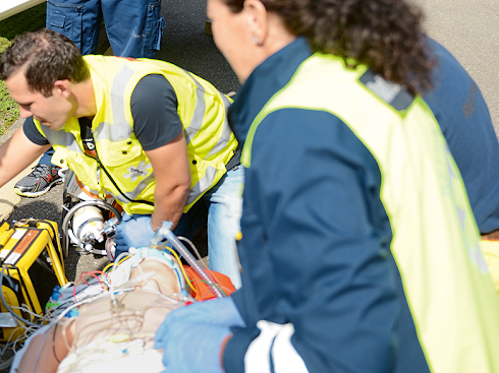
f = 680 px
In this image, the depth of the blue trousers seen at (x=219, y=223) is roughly 226 centimetres.
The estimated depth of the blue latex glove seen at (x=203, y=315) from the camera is 156 centimetres.
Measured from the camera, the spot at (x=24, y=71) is 191 centimetres away.
